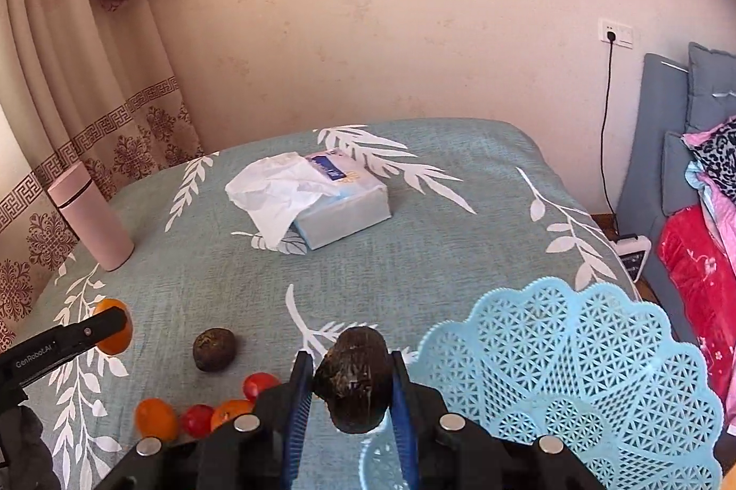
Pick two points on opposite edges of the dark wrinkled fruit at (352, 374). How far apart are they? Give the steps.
True size ≈ 3.9 cm
Edges: (352, 327), (352, 433)
Size in pixels = 433 - 327 = 106 px
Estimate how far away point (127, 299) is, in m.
0.336
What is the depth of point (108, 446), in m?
0.215
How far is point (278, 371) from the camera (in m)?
0.247
